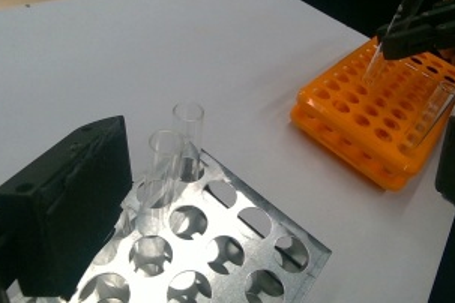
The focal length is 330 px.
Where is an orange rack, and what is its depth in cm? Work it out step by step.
Position in the image: (358, 116)
Opposite edges: (325, 73), (437, 137)
Size in the image = sqrt((437 - 325)**2 + (137 - 73)**2) = 129 px
Real size ~ 12.3 cm
Distance from the camera = focal length * real size / size in the image = 330 * 12.3 / 129 = 31.5 cm
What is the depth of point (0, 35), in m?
0.332
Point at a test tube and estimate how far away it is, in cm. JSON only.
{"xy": [188, 111], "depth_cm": 15.7}
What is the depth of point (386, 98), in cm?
33.2
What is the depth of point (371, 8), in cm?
107.3
